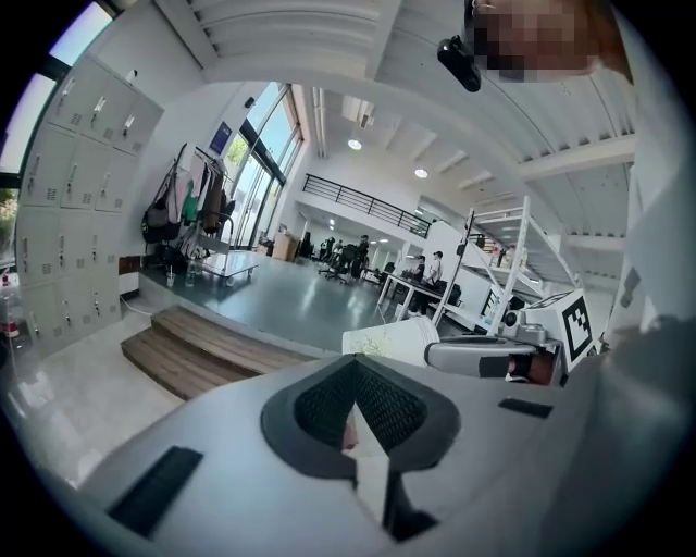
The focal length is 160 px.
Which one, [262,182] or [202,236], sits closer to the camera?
[202,236]

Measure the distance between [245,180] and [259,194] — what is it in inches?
35.72

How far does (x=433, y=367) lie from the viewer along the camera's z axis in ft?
0.45

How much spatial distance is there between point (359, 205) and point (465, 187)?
5.15 meters

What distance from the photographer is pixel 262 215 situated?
483.0 cm

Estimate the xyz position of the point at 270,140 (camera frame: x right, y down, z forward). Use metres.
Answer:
(-2.116, -3.567, 3.325)

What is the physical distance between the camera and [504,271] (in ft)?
3.08

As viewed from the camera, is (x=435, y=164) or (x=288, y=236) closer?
(x=288, y=236)

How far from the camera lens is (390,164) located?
21.912ft

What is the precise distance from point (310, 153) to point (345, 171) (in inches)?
67.32

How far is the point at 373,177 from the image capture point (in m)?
6.80

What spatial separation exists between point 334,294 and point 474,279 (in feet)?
14.42

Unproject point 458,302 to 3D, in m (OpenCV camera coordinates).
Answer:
(3.426, 0.855, 4.643)

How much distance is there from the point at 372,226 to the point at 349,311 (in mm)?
5403

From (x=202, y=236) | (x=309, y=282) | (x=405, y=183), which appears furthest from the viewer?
(x=405, y=183)

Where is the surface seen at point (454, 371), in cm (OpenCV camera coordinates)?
(9.5, 8.8, 12.4)

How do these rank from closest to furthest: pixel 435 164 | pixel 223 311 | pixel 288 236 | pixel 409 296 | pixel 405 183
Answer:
pixel 223 311 → pixel 409 296 → pixel 288 236 → pixel 435 164 → pixel 405 183

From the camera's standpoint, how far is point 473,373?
0.11 meters

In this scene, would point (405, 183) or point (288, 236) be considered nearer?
point (288, 236)

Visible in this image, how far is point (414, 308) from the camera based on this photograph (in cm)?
413.6

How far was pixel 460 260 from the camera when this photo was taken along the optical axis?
4.596 feet

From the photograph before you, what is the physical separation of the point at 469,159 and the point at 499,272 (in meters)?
6.48

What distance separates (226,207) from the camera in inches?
83.84
